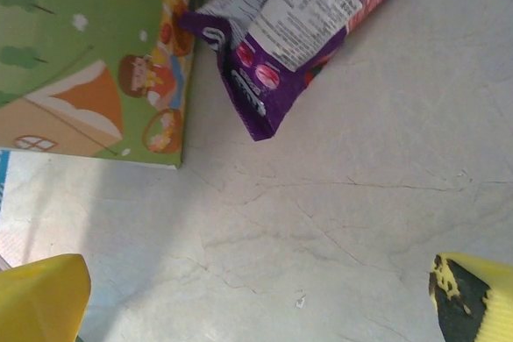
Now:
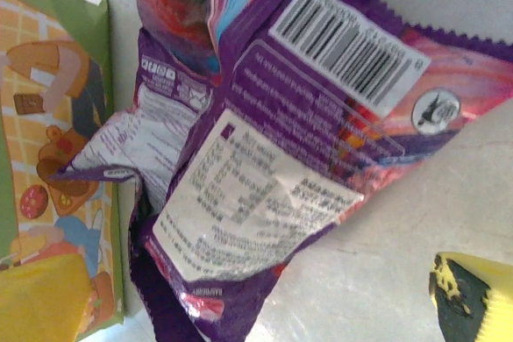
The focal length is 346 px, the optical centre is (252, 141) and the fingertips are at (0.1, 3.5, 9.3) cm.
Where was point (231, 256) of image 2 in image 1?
[292, 35]
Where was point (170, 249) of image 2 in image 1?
[258, 35]
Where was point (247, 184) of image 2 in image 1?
out of view
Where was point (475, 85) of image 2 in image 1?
out of view
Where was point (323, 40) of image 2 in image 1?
out of view
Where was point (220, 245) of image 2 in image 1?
[288, 25]
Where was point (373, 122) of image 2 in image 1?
out of view
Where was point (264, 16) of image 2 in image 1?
out of view
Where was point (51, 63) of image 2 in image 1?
out of view
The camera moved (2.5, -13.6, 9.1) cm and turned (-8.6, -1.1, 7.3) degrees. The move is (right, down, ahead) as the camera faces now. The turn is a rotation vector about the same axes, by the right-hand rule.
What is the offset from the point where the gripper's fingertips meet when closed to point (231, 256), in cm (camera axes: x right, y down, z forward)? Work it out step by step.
Same point in image 1: (292, 35)
Lens distortion: small
Corrected for the turn = (292, 35) rotated by (8.6, 1.1, -7.3) degrees = (283, -30)
Parallax in y = -30 - 256 = -286 px
Pixels from centre = -30 - 141 = -171 px
Depth = (focal length · move down - pixels from centre · move ahead) / parallax = (346 · (-13.6) - (-171) · 9.1) / (-286) = (-4705.6 - (-1556.1)) / (-286) = -3149.5 / (-286) = 11.0 cm
Right of the camera = (x - centre x) · depth / focal length = (231 - 252) · 11.0 / 346 = -0.7 cm
Down from the camera = (y - centre y) · depth / focal length = (256 - 141) · 11.0 / 346 = 3.7 cm
From the fingertips = (right, down, depth) - fingertips = (-0.7, 3.7, 11.0) - (0.1, 3.5, 9.3) = (-0.8, 0.2, 1.7) cm
Between the fingers? maybe
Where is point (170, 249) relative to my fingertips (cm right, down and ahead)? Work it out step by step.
Same point in image 1: (258, 35)
Lens distortion: small
Corrected for the turn = (258, 35) rotated by (8.6, 1.1, -7.3) degrees = (247, -25)
Parallax in y = -25 - 249 = -274 px
Pixels from centre = -25 - 141 = -166 px
Depth = (focal length · move down - pixels from centre · move ahead) / parallax = (346 · (-13.6) - (-166) · 9.1) / (-274) = (-4705.6 - (-1510.6)) / (-274) = -3195 / (-274) = 11.7 cm
Right of the camera = (x - centre x) · depth / focal length = (170 - 252) · 11.7 / 346 = -2.8 cm
Down from the camera = (y - centre y) · depth / focal length = (249 - 141) · 11.7 / 346 = 3.7 cm
From the fingertips = (right, down, depth) - fingertips = (-2.8, 3.7, 11.7) - (0.1, 3.5, 9.3) = (-2.9, 0.2, 2.4) cm
Between the fingers? no
